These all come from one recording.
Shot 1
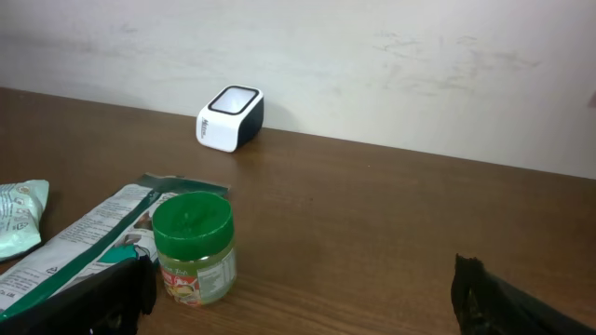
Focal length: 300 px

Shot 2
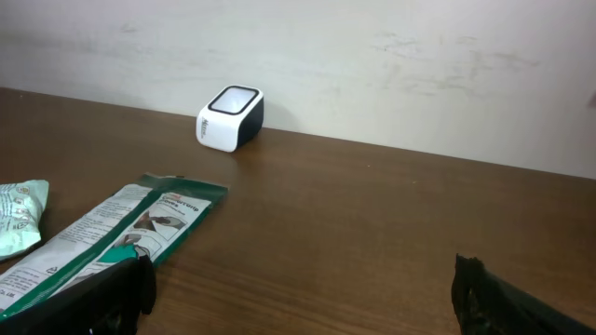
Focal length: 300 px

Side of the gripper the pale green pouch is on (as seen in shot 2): left
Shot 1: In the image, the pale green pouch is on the left.
